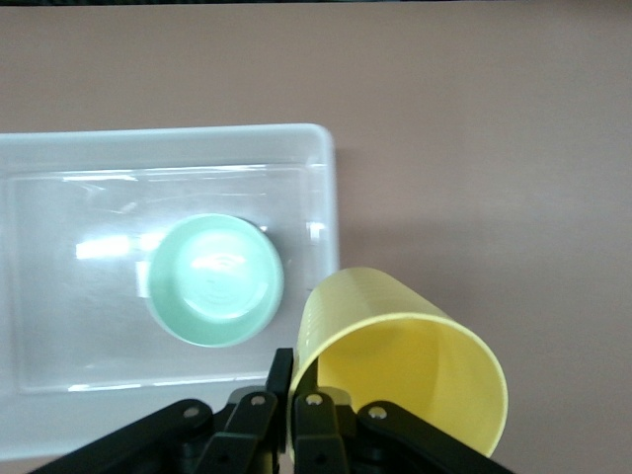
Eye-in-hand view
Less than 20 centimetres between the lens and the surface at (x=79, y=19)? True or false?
False.
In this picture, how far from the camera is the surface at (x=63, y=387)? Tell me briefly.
The surface at (x=63, y=387) sits about 37.5 centimetres away.
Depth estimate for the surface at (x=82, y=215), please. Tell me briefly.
Looks like 37.5 centimetres.
